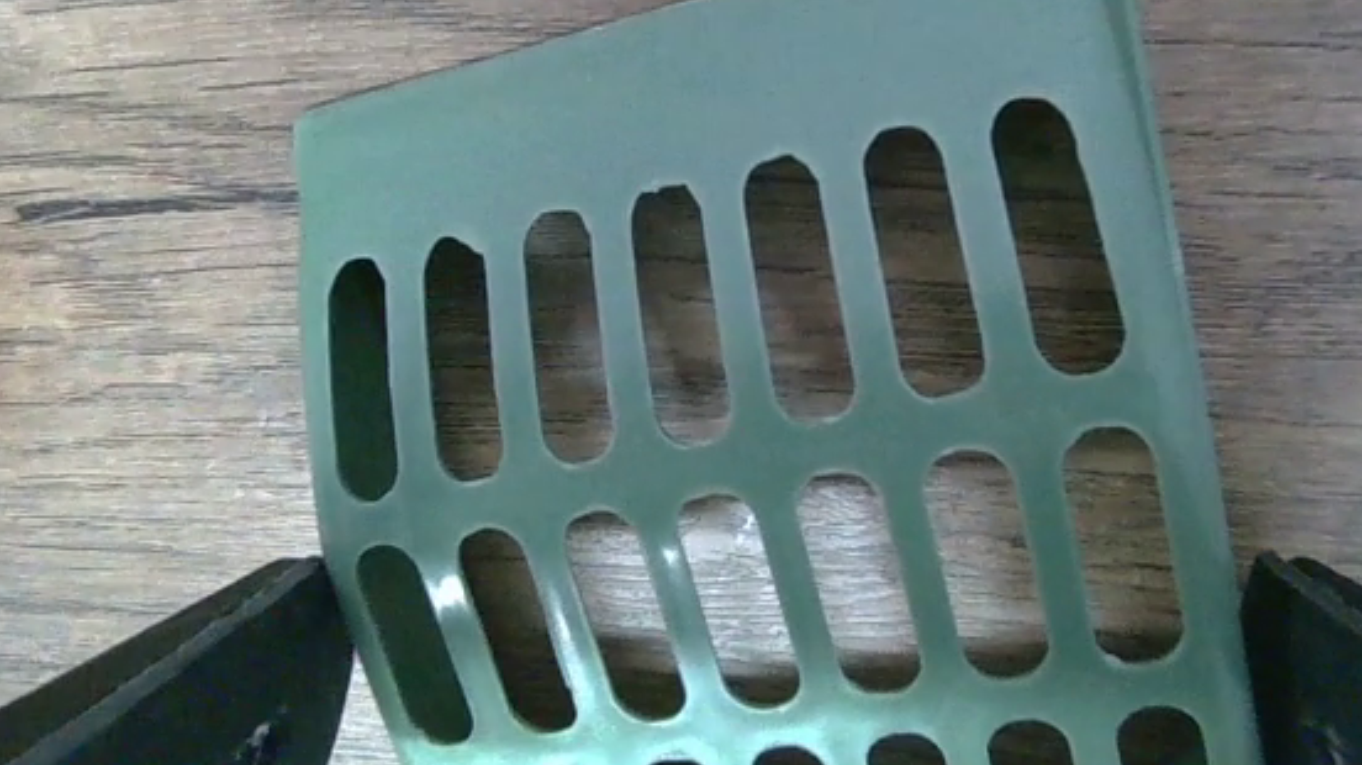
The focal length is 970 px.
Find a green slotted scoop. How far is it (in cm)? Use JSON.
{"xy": [941, 28], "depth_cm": 8.1}
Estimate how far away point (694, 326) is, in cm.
10.2
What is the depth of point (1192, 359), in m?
0.078
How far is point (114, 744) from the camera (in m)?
0.064
